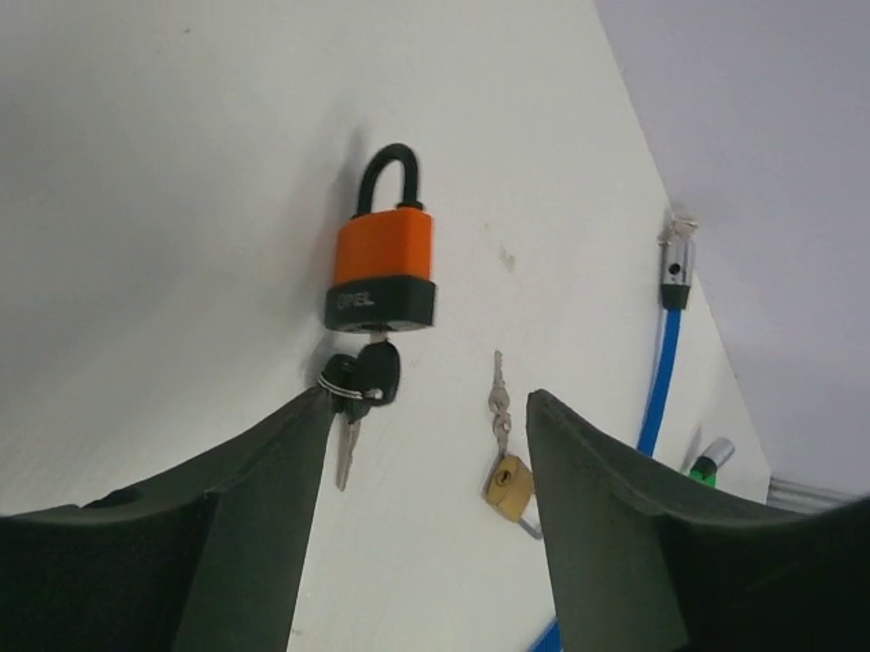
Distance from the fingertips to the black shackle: 100 millimetres.
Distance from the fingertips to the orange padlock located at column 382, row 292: 49 millimetres.
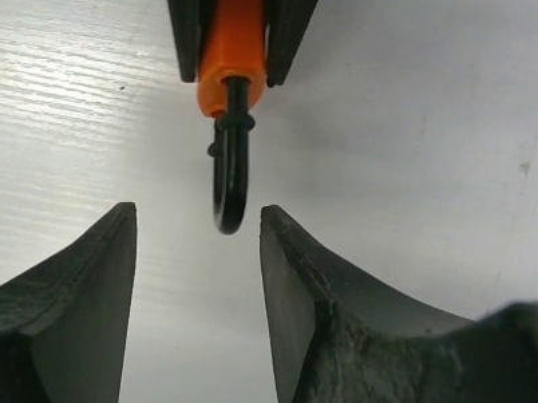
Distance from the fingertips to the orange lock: 48 millimetres.
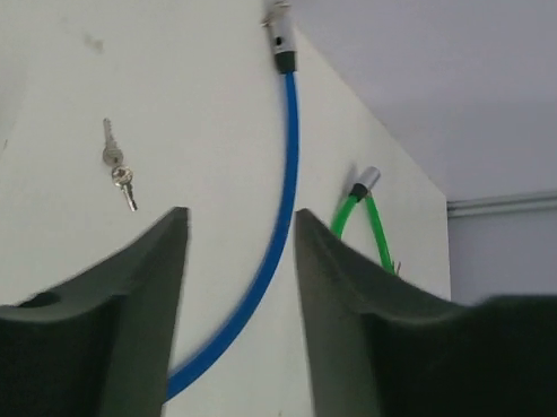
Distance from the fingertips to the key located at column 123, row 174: 194 millimetres.
